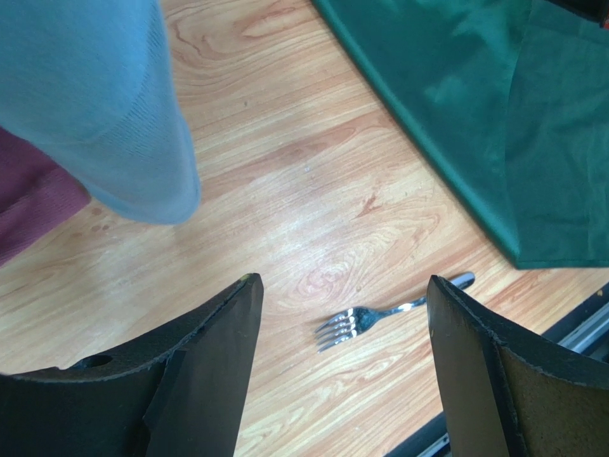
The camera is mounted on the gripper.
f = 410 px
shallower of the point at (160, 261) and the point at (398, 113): The point at (160, 261)
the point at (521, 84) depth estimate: 15 inches
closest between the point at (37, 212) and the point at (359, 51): The point at (37, 212)
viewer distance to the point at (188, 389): 3 inches
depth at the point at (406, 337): 14 inches
